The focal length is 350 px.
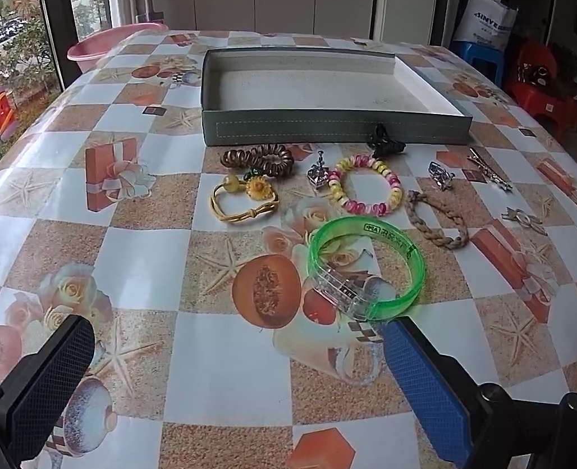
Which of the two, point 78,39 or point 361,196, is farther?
point 78,39

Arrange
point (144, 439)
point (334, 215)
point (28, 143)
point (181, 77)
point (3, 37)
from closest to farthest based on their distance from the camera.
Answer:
point (144, 439), point (334, 215), point (28, 143), point (181, 77), point (3, 37)

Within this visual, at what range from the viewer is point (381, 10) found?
134.5 cm

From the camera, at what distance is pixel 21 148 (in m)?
0.278

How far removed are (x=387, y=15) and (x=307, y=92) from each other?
1.328m

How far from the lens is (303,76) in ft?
1.463

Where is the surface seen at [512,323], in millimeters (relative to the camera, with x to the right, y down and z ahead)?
(158, 62, 199)

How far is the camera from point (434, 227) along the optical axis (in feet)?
0.846

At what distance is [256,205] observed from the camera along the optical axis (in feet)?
0.852

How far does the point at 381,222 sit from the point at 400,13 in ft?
5.097

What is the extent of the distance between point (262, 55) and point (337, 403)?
1.454ft

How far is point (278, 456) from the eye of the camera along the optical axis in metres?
0.140

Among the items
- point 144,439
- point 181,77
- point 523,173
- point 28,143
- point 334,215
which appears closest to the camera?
point 144,439

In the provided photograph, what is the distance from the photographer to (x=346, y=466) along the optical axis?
13.8 cm

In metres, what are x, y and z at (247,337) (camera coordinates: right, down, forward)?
(-0.021, 0.057, 0.184)

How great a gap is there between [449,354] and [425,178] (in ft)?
0.567

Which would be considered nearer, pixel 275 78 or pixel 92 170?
pixel 92 170

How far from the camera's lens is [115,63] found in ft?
1.476

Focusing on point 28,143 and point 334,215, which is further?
point 28,143

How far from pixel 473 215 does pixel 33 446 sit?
0.318m

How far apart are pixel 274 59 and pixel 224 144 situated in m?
0.220

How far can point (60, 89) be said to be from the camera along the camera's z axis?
1085 mm

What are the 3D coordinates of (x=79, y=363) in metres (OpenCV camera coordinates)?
(-0.062, 0.041, 0.086)
